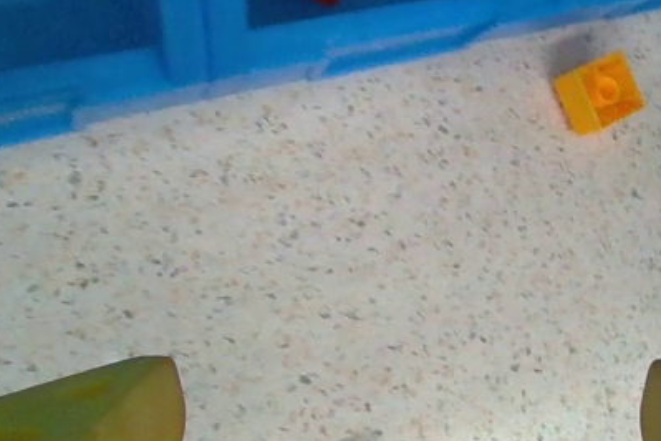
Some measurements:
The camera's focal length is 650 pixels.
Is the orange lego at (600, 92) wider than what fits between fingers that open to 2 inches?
No.
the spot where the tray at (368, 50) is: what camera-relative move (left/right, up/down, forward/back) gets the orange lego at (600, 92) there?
Left 4.4 inches / up 0.3 inches / back 3.0 inches.
